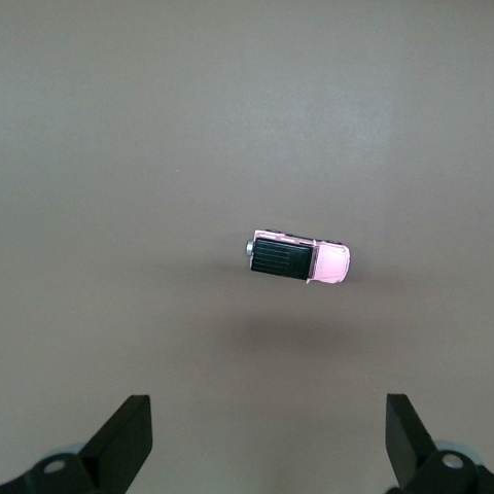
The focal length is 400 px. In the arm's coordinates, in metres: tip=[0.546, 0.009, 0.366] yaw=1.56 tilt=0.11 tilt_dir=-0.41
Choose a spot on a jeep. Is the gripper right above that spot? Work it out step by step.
Jeep: at (301, 258)
Spot straight below the gripper: (296, 255)
Gap right in the picture ≈ 0.005 m
Gap up in the picture ≈ -0.004 m
Picture right, in the arm's axes = (cos(yaw), sin(yaw)) = (cos(1.56), sin(1.56)) = (0.011, 1.000)
Picture up, in the arm's axes = (-sin(yaw), cos(yaw)) = (-1.000, 0.011)
Move = gap right × picture right + gap up × picture up = 0.005 × (0.011, 1.000) + (-0.004) × (-1.000, 0.011) = (0.004, 0.005) m
New position = tip + move = (0.546, 0.009) + (0.004, 0.005) = (0.550, 0.014) m
Length of the move = √(0.004² + 0.005²) = 0.006 m
Lined up (within 0.02 m)? 0.006 < 0.02, so yes
